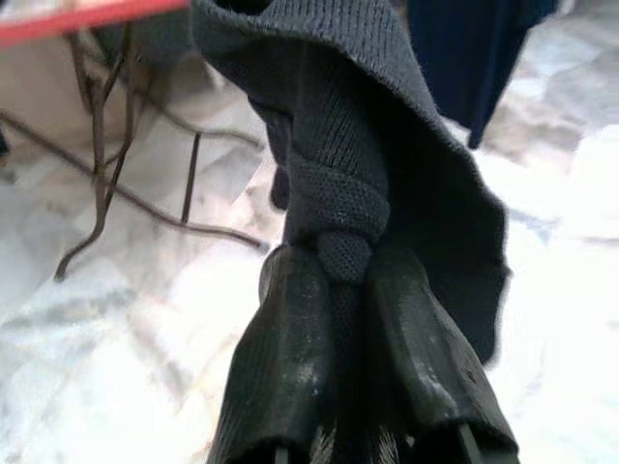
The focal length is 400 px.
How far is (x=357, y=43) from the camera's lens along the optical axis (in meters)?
0.066

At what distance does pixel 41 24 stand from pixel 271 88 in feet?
1.456

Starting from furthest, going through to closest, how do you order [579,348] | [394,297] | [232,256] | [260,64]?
1. [232,256]
2. [579,348]
3. [260,64]
4. [394,297]

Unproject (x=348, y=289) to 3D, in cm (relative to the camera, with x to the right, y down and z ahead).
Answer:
(0.7, 1.1, 7.7)

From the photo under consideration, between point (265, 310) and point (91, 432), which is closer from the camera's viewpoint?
point (265, 310)

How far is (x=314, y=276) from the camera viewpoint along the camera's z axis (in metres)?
0.073

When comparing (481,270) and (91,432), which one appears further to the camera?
(91,432)

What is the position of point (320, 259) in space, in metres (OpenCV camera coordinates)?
(0.002, 0.005, 0.079)

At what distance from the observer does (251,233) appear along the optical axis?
110.3cm

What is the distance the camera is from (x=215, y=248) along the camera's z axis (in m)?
1.088

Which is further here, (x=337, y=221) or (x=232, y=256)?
(x=232, y=256)

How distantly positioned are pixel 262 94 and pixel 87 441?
970 mm

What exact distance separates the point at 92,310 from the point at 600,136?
1.493 meters

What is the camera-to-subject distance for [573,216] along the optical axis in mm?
977

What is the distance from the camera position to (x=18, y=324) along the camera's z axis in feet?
3.350

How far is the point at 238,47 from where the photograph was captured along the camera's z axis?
0.272ft

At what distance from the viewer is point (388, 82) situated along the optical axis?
0.222ft

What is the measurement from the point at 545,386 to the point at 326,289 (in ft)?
2.893

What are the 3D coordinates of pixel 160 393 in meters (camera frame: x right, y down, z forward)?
(-0.331, 0.351, 0.853)

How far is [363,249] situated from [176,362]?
921 mm

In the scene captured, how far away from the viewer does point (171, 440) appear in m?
0.792

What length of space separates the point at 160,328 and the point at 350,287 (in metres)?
0.978

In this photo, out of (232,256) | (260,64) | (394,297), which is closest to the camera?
(394,297)
